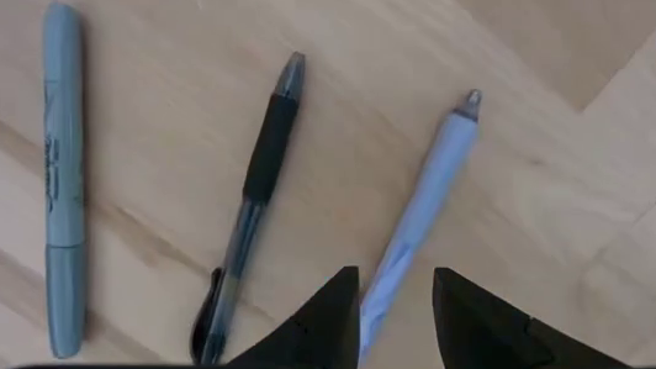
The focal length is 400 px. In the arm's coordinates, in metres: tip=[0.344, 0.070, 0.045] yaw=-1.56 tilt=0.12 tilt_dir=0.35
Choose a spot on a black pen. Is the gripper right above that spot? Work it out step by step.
Black pen: at (249, 212)
Spot straight below the gripper: (388, 228)
Gap right in the image: about -0.054 m
Gap up in the image: about 0.008 m
Image right, in the arm's axes = (cos(yaw), sin(yaw)) = (cos(-1.56), sin(-1.56)) = (0.011, -1.000)
Image up, in the arm's axes = (-sin(yaw), cos(yaw)) = (1.000, 0.011)
Move = gap right * image right + gap up * image up = -0.054 * (0.011, -1.000) + 0.008 * (1.000, 0.011) = (0.007, 0.054) m
Goal = tip + move = (0.344, 0.070) + (0.007, 0.054) = (0.351, 0.124) m
Length of the move = sqrt(0.007^2 + 0.054^2) = 0.054 m
Lined up (within 0.02 m)? 0.054 >= 0.02, so no
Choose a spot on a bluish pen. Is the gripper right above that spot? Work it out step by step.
Bluish pen: at (418, 212)
Spot straight below the gripper: (388, 228)
Gap right in the image: about 0.011 m
Gap up in the image: about 0.008 m
Image right, in the arm's axes = (cos(yaw), sin(yaw)) = (cos(-1.56), sin(-1.56)) = (0.011, -1.000)
Image up, in the arm's axes = (-sin(yaw), cos(yaw)) = (1.000, 0.011)
Move = gap right * image right + gap up * image up = 0.011 * (0.011, -1.000) + 0.008 * (1.000, 0.011) = (0.008, -0.011) m
Goal = tip + move = (0.344, 0.070) + (0.008, -0.011) = (0.352, 0.059) m
Length of the move = sqrt(0.008^2 + (-0.011)^2) = 0.014 m
Lined up (within 0.02 m)? 0.014 < 0.02, so yes
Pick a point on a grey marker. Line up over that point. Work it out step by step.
Grey marker: at (62, 175)
Spot straight below the gripper: (388, 228)
Gap right in the image: about -0.124 m
Gap up in the image: about 0.022 m
Image right, in the arm's axes = (cos(yaw), sin(yaw)) = (cos(-1.56), sin(-1.56)) = (0.011, -1.000)
Image up, in the arm's axes = (-sin(yaw), cos(yaw)) = (1.000, 0.011)
Move = gap right * image right + gap up * image up = -0.124 * (0.011, -1.000) + 0.022 * (1.000, 0.011) = (0.021, 0.124) m
Goal = tip + move = (0.344, 0.070) + (0.021, 0.124) = (0.365, 0.194) m
Length of the move = sqrt(0.021^2 + 0.124^2) = 0.126 m
Already lined up (within 0.02 m)? 0.126 >= 0.02, so no
